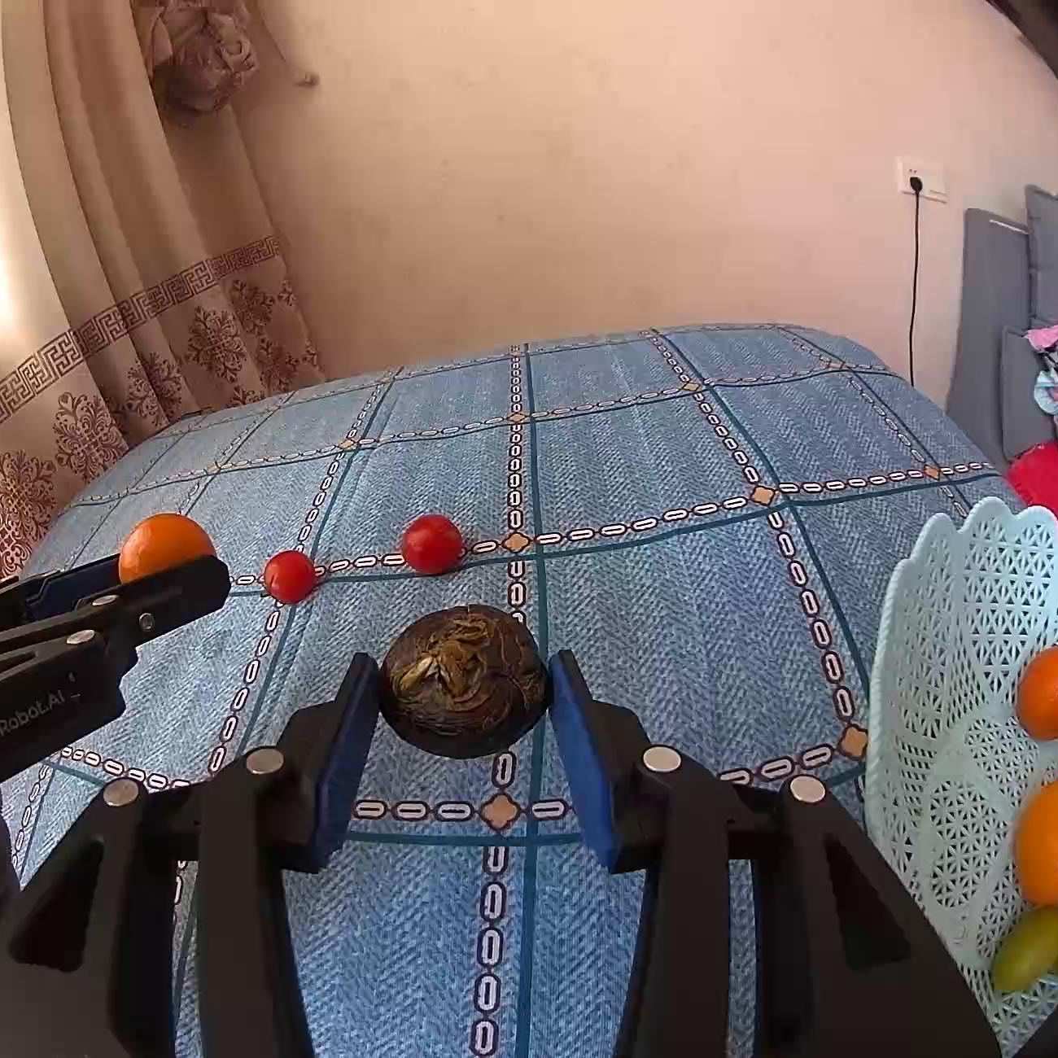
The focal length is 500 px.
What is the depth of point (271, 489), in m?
0.337
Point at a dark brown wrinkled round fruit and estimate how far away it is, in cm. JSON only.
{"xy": [465, 684], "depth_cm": 10.6}
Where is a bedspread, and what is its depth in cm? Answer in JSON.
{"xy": [696, 509], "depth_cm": 22.5}
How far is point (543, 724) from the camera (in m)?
0.170
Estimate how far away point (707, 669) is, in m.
0.165
